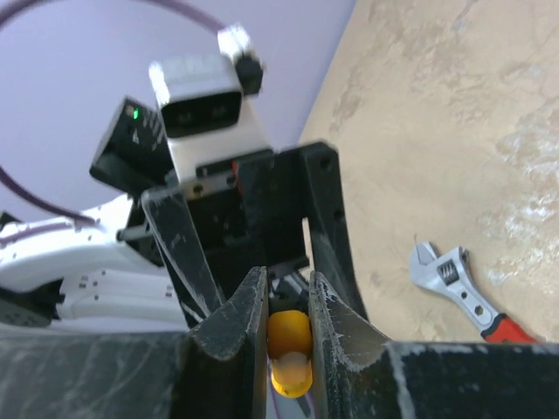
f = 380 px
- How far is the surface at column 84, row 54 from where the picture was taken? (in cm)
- 67.1 cm
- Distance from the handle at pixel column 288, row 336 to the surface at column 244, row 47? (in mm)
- 145 mm
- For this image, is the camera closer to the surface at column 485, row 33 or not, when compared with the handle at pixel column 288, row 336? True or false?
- false
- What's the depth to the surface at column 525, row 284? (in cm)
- 31.2 cm
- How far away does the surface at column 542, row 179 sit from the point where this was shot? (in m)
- 0.327 m
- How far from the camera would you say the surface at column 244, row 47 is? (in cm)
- 19.4 cm
